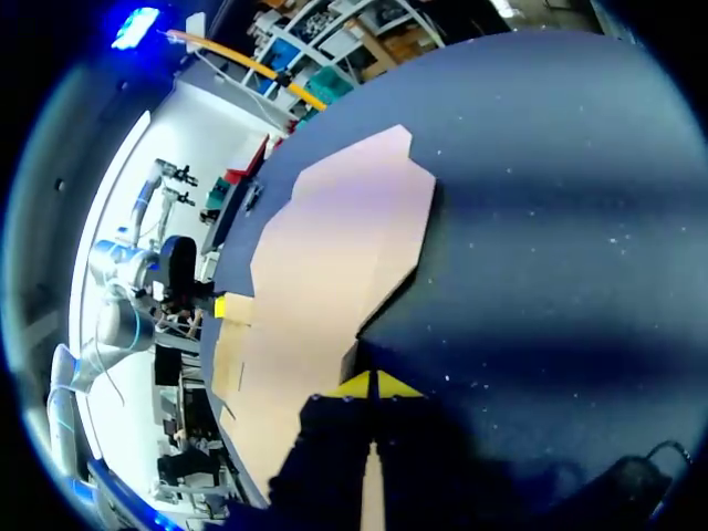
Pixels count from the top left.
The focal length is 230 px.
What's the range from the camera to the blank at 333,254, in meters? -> 0.180 meters
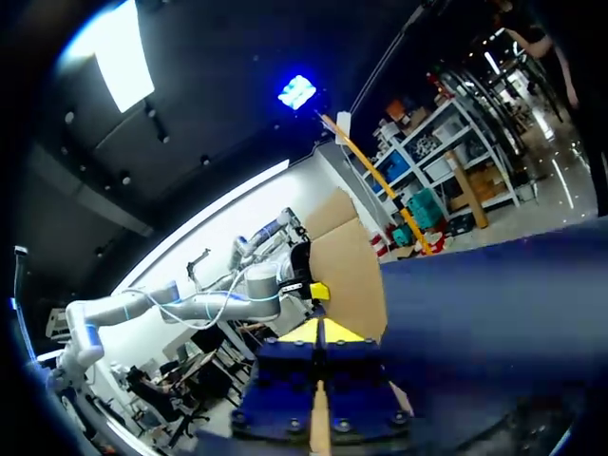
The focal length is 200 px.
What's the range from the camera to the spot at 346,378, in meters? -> 0.063 meters
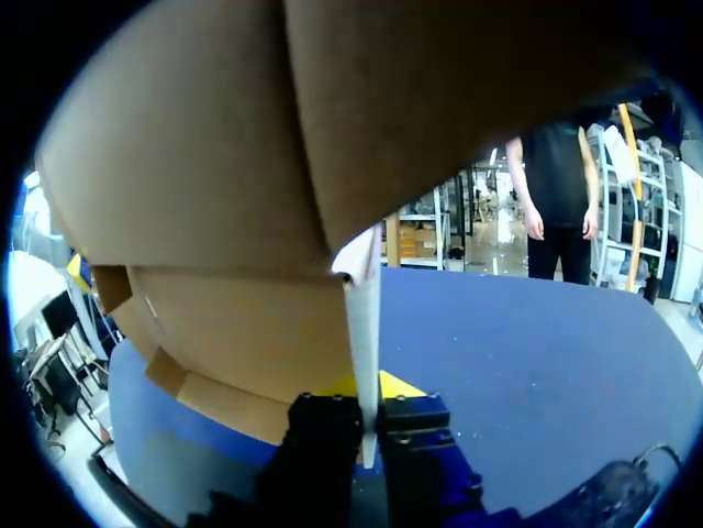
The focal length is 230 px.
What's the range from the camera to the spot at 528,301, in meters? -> 0.342 meters
